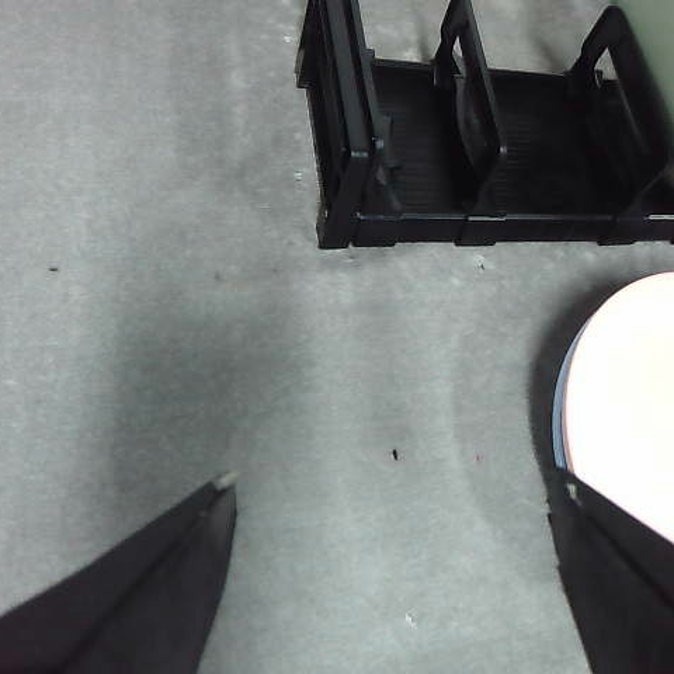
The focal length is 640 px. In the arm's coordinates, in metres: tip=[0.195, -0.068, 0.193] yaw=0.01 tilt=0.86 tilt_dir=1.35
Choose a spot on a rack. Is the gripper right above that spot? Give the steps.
Rack: pixel (398, 184)
Where the gripper would land: (294, 586)
Error right in the image ≈ 0.042 m
Error up in the image ≈ 0.209 m
Image right, in the arm's axes = (cos(yaw), sin(yaw)) = (cos(0.01), sin(0.01)) = (1.000, 0.010)
Image up, in the arm's axes = (-sin(yaw), cos(yaw)) = (-0.010, 1.000)
Move = error right × image right + error up × image up = 0.042 × (1.000, 0.010) + 0.209 × (-0.010, 1.000) = (0.040, 0.209) m
Target = tip + move = (0.195, -0.068) + (0.040, 0.209) = (0.235, 0.141) m
Length of the move = √(0.040² + 0.209²) = 0.213 m
Lined up (within 0.02 m)? 0.213 ≥ 0.02, so no
